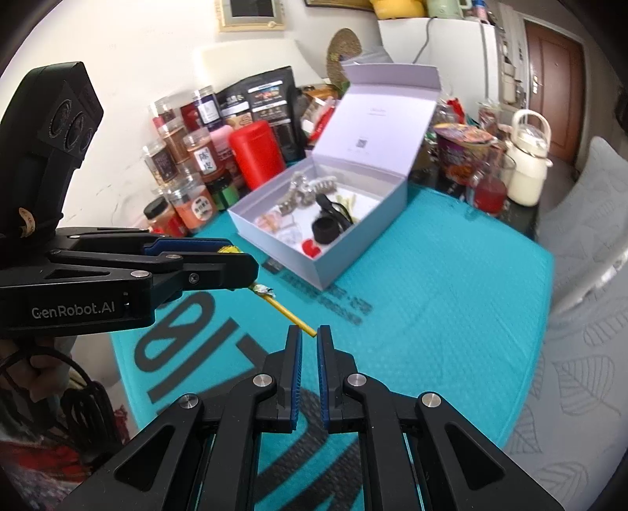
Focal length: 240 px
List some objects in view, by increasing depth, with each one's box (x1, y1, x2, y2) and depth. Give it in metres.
1. glass cup: [466, 154, 516, 217]; 0.307 m
2. white cardboard box: [229, 63, 440, 290]; 0.400 m
3. spice jar: [158, 117, 189, 164]; 0.413 m
4. spice jar: [143, 139, 179, 187]; 0.420 m
5. spice jar: [183, 128, 226, 184]; 0.427 m
6. spice jar: [149, 96, 177, 129]; 0.429 m
7. spice jar: [193, 86, 225, 130]; 0.434 m
8. spice jar: [167, 175, 217, 233]; 0.450 m
9. red plastic container: [229, 120, 286, 190]; 0.469 m
10. black food pouch: [239, 66, 305, 162]; 0.471 m
11. spice jar: [210, 125, 245, 189]; 0.484 m
12. black food pouch: [217, 81, 253, 130]; 0.498 m
13. spice jar: [206, 171, 240, 211]; 0.509 m

